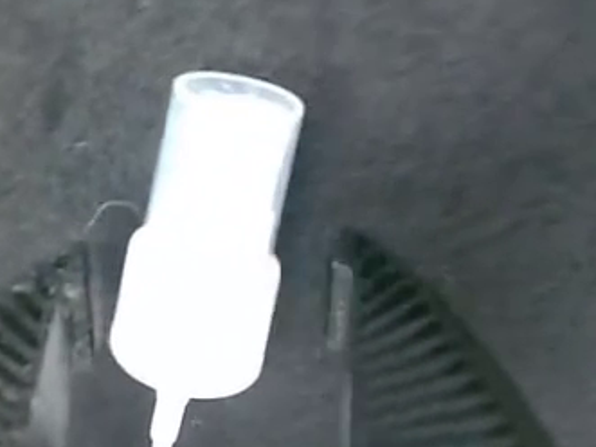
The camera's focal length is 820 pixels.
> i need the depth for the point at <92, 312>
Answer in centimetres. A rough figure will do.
Somewhere near 12 cm.
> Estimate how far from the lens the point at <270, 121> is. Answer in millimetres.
Roughly 113 mm from the viewpoint.
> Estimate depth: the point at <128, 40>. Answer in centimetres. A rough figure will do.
11 cm.
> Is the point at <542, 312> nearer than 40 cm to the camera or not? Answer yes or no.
Yes.
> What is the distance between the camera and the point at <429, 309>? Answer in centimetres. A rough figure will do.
11 cm.
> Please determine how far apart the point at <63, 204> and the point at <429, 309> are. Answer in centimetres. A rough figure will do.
6 cm or so.
